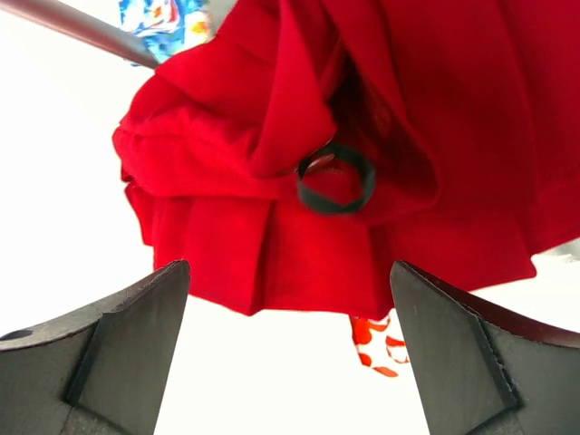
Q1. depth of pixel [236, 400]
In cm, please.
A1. 40.4

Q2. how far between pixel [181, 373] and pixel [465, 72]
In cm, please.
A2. 43.1

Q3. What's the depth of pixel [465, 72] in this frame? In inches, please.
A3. 6.2

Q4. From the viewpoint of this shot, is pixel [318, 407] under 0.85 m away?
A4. yes

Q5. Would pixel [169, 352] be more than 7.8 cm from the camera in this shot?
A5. yes

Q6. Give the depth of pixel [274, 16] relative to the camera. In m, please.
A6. 0.233

